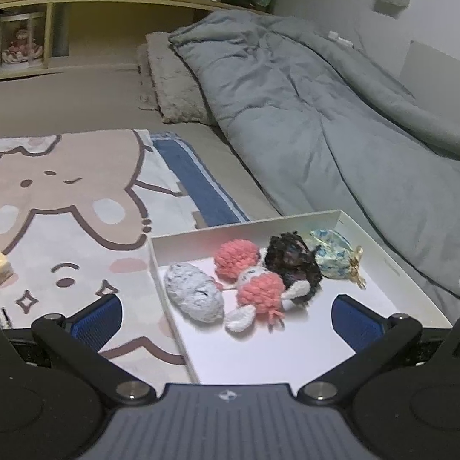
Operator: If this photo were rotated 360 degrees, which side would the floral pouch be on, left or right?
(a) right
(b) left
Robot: (a)
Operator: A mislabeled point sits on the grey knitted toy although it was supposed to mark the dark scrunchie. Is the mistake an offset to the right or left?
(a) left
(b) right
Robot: (a)
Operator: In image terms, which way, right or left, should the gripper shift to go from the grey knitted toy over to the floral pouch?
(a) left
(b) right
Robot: (b)
